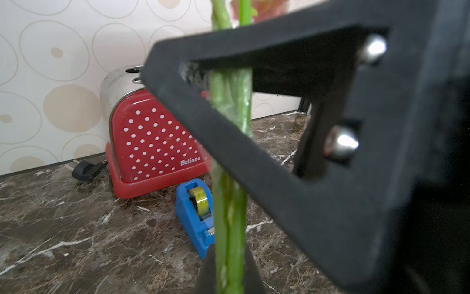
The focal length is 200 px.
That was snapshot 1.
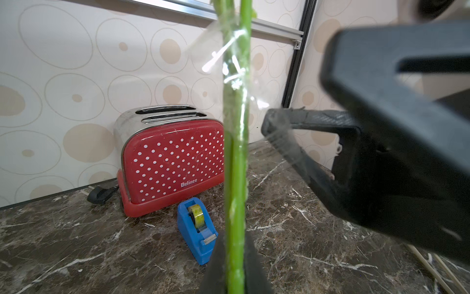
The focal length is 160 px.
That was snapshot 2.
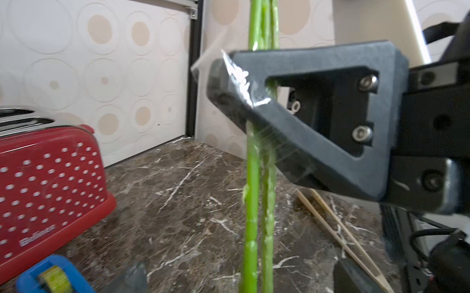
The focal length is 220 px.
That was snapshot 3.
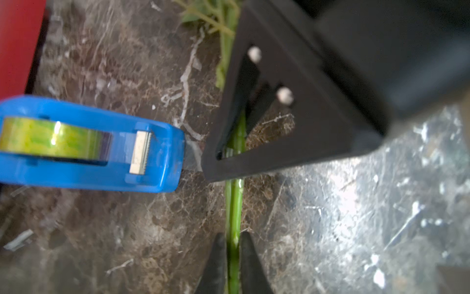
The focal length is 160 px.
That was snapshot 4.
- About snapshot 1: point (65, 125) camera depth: 44.2 cm
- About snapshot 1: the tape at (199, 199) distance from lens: 33.2 cm
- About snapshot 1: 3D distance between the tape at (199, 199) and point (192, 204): 1.9 cm
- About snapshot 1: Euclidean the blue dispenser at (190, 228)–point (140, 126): 17.3 cm
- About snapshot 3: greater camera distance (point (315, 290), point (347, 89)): point (315, 290)
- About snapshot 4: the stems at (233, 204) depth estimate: 8.8 cm
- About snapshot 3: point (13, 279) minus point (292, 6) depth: -27.7 cm
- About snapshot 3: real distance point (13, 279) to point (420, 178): 50.3 cm
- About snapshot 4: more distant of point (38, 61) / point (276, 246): point (38, 61)
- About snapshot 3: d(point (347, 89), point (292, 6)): 62.6 cm
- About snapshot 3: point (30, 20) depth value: 42.5 cm
